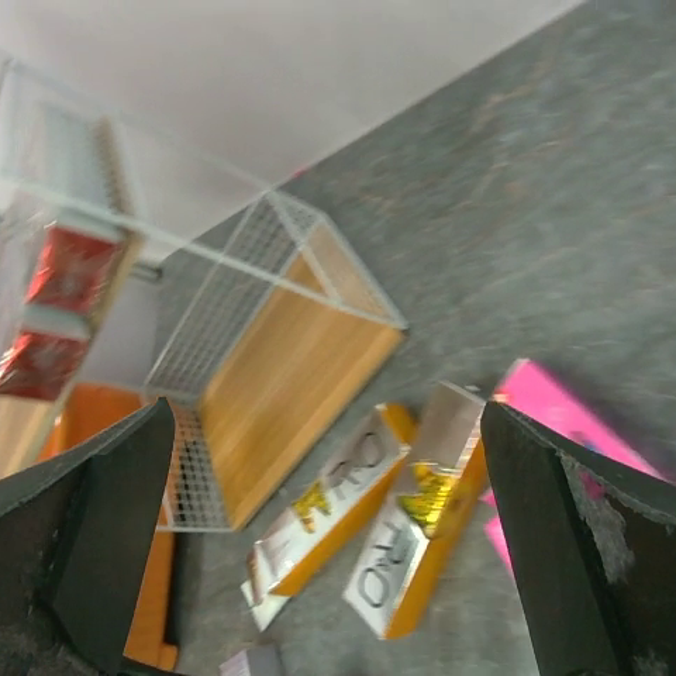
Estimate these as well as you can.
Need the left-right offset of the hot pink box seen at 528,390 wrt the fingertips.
Close to 12.8 cm right.
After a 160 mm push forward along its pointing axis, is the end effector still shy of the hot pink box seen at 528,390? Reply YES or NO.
NO
